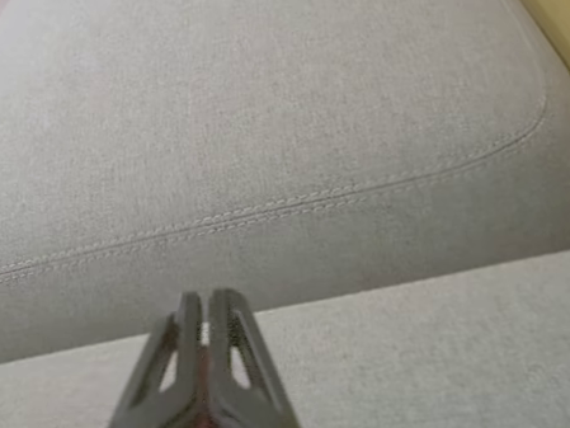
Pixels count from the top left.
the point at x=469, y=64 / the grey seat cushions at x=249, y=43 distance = 15.3cm
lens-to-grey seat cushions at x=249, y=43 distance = 46.7cm
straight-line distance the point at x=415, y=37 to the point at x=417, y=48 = 1.3cm
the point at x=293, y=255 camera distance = 37.9cm
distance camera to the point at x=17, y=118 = 48.9cm
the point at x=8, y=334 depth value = 41.0cm
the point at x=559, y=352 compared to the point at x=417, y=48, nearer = the point at x=559, y=352
